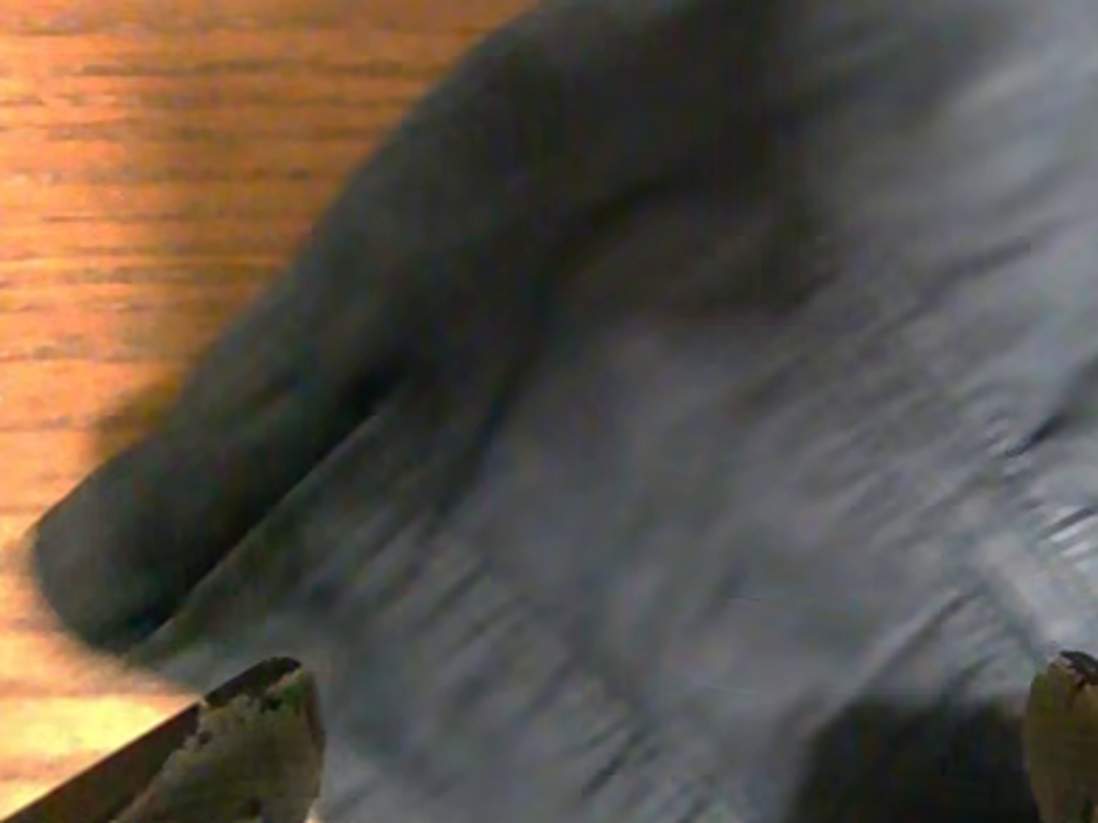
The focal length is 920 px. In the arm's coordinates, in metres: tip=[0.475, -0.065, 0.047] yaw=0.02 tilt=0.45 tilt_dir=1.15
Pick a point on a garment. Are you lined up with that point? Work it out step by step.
Garment: at (916, 313)
Going straight down, the gripper lands at: (603, 572)
Offset right in the picture ≈ 0.053 m
Offset up in the picture ≈ 0.043 m
Picture right, in the arm's axes = (cos(yaw), sin(yaw)) = (cos(0.02), sin(0.02)) = (1.000, 0.020)
Picture up, in the arm's axes = (-sin(yaw), cos(yaw)) = (-0.020, 1.000)
Move = offset right * picture right + offset up * picture up = 0.053 * (1.000, 0.020) + 0.043 * (-0.020, 1.000) = (0.052, 0.044) m
New position = tip + move = (0.475, -0.065) + (0.052, 0.044) = (0.527, -0.021) m
Length of the move = sqrt(0.052^2 + 0.044^2) = 0.068 m
Lined up (within 0.02 m)? 0.068 >= 0.02, so no
